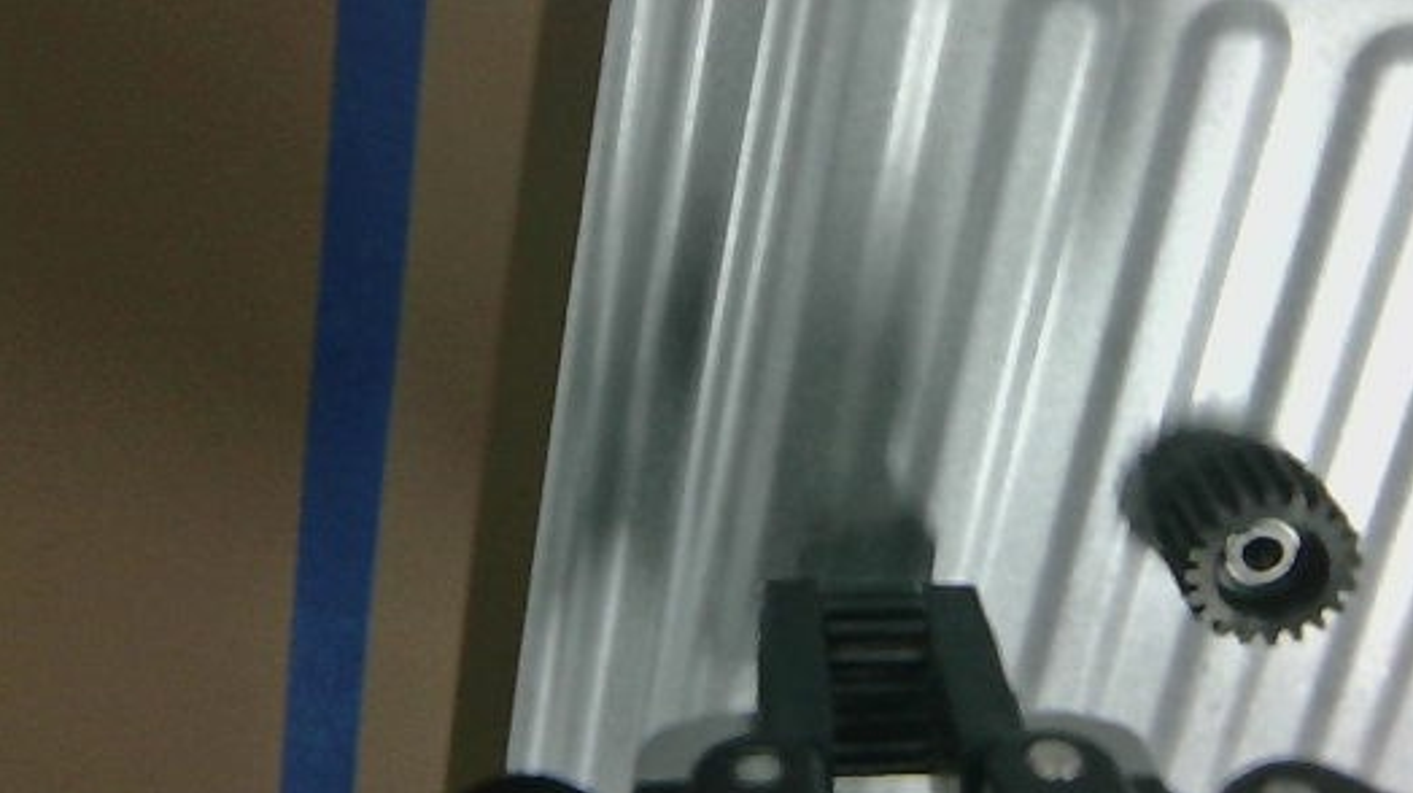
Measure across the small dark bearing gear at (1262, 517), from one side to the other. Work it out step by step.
Physical size ≈ 2.1 cm
Edge pixels: (1173, 576), (1320, 480)
Size in the image = √((1320 − 1173)² + (576 − 480)²) = 176 px
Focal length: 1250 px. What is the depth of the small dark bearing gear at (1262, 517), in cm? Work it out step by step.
Depth = focal length × physical size ÷ size in the image = 1250 × 2.1 ÷ 176 = 14.9 cm
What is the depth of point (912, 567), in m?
0.160
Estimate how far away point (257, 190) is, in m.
0.148
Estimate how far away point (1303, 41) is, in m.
0.144
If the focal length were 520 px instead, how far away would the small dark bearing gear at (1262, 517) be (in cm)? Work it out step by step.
Depth = focal length × physical size ÷ size in the image = 520 × 2.1 ÷ 176 = 6.2 cm
